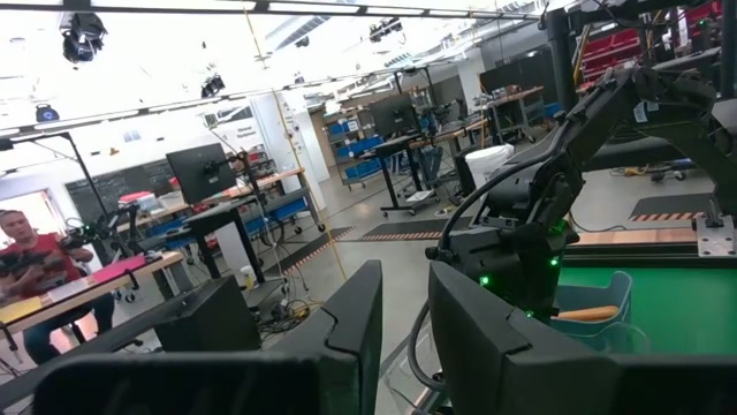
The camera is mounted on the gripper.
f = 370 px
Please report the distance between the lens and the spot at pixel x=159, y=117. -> 5.06 metres
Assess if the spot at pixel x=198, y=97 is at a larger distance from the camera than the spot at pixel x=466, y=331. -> yes
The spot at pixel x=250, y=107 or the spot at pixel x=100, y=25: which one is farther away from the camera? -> the spot at pixel x=250, y=107
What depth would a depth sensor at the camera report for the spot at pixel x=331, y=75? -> 5.59 metres
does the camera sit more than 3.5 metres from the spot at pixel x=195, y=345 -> no
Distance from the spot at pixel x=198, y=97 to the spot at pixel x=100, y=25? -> 1.67 metres
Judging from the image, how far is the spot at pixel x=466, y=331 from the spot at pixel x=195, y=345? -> 2.39 metres
